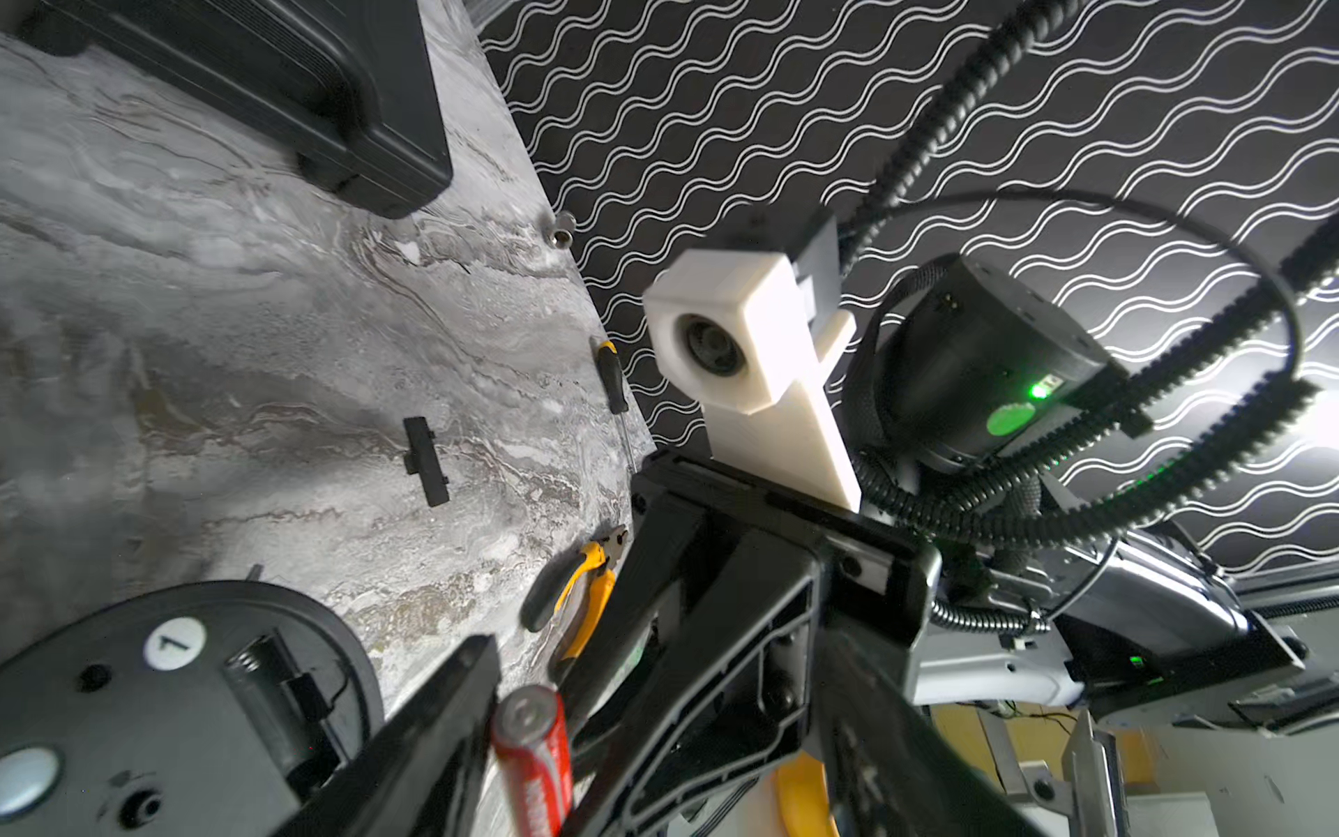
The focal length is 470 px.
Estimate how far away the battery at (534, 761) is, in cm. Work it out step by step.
Real size: about 1.3 cm
Opposite edges: (500, 767), (569, 756)
Size in the image = sqrt((569 - 500)^2 + (767 - 756)^2) = 70 px
Depth = focal length * real size / size in the image = 470 * 1.3 / 70 = 8.7 cm
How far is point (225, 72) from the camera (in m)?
0.22
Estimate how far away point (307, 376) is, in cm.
25.5
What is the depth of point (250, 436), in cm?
22.0
